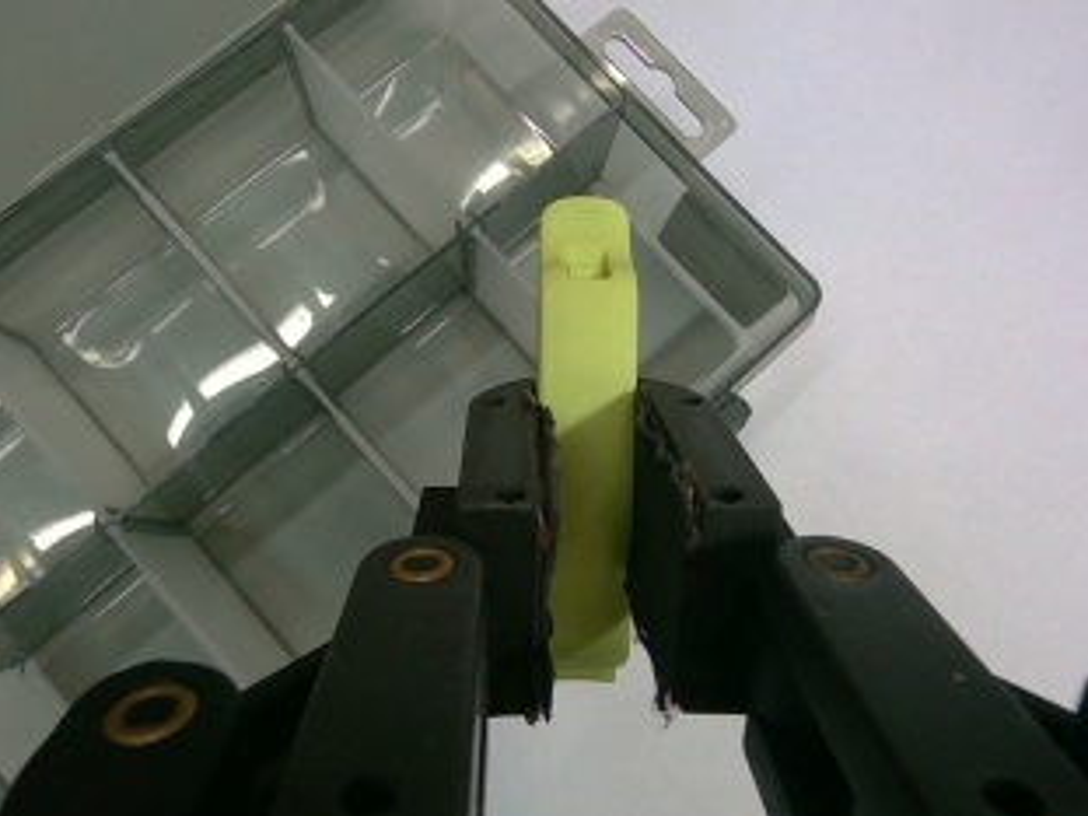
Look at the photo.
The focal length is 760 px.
longest side of the yellow clip at [589, 281] (centimetres): 6
